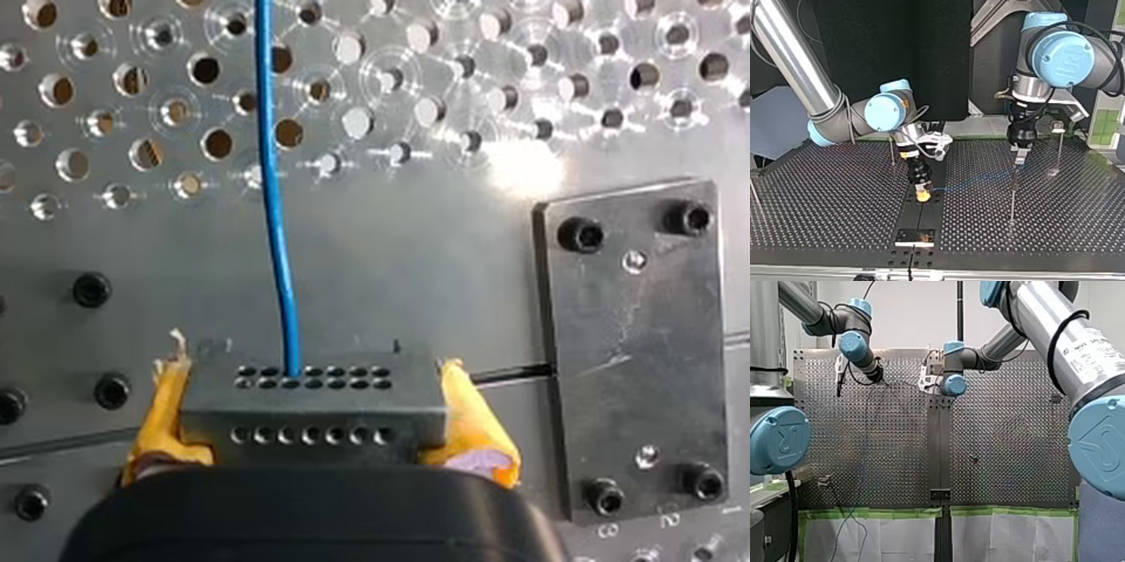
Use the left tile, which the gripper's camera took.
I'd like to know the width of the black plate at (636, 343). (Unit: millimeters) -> Looks like 52 millimeters.
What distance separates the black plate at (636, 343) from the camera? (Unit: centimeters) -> Approximately 21.7 centimeters.
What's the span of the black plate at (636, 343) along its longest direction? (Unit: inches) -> Looks like 4.0 inches.
